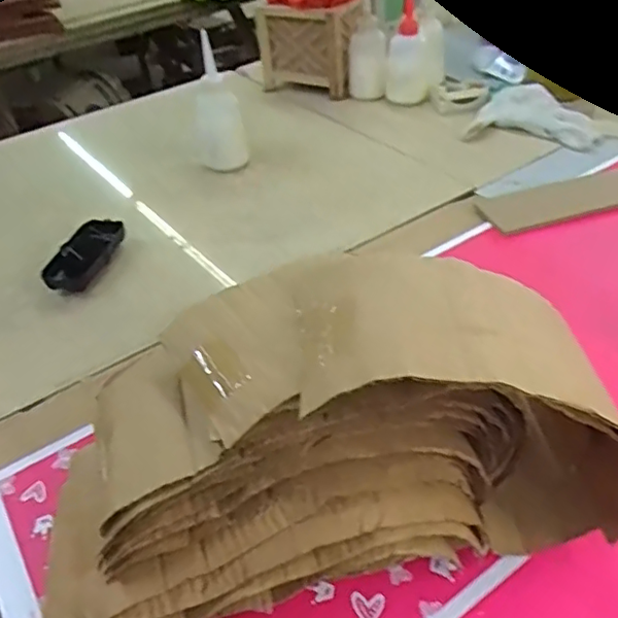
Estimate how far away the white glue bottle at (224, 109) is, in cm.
77.7
